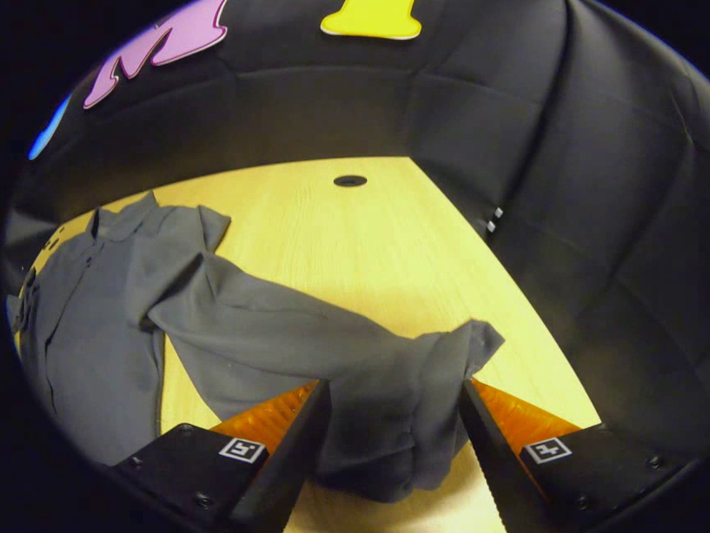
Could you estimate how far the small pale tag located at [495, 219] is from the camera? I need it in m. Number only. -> 0.544
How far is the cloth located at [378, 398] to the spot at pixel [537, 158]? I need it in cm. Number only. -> 54.7
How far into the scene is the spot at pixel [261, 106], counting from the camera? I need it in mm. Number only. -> 375
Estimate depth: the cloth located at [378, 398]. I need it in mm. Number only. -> 146
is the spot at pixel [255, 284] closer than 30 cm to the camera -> yes
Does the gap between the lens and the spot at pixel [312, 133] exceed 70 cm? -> no
